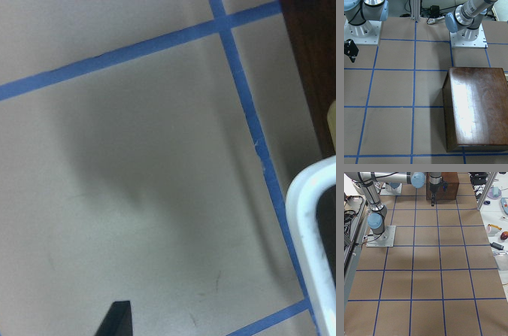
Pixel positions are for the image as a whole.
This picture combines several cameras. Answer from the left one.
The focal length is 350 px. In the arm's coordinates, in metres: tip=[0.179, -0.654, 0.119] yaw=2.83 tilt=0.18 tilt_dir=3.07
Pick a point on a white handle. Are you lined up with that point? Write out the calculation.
White handle: at (311, 240)
Where the gripper would land: (198, 243)
Offset right in the image: about 0.036 m
Offset up in the image: about 0.029 m
Image right, in the arm's axes = (cos(yaw), sin(yaw)) = (cos(2.83), sin(2.83)) = (-0.952, 0.307)
Image up, in the arm's axes = (-sin(yaw), cos(yaw)) = (-0.307, -0.952)
Move = offset right * image right + offset up * image up = 0.036 * (-0.952, 0.307) + 0.029 * (-0.307, -0.952) = (-0.043, -0.017) m
Target = tip + move = (0.179, -0.654) + (-0.043, -0.017) = (0.136, -0.671) m
Length of the move = sqrt((-0.043)^2 + (-0.017)^2) = 0.046 m
Lined up (within 0.02 m)? 0.046 >= 0.02, so no
